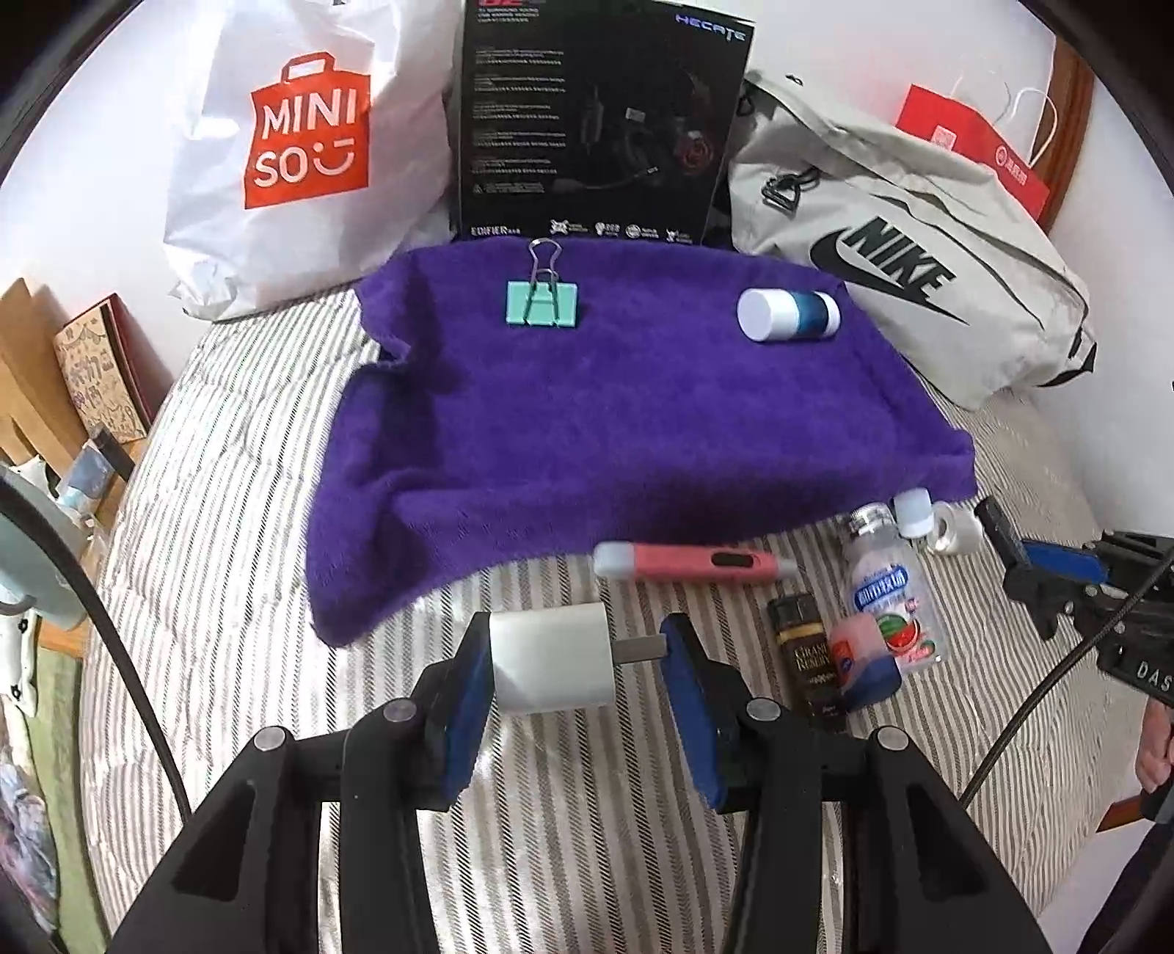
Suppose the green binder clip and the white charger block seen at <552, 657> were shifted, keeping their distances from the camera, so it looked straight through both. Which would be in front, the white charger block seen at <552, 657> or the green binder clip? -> the white charger block
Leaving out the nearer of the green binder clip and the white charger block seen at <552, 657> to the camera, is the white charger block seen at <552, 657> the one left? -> no
